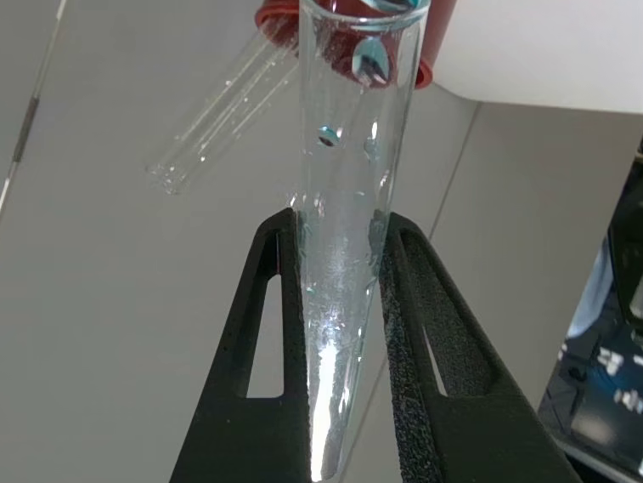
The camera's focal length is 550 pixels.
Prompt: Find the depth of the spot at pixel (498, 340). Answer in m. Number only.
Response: 0.758

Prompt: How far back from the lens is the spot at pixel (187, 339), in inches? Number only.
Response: 18.7

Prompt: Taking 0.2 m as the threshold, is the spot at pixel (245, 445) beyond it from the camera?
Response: No.

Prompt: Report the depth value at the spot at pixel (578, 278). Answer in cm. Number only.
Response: 84.8

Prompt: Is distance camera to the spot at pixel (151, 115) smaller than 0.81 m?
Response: Yes.

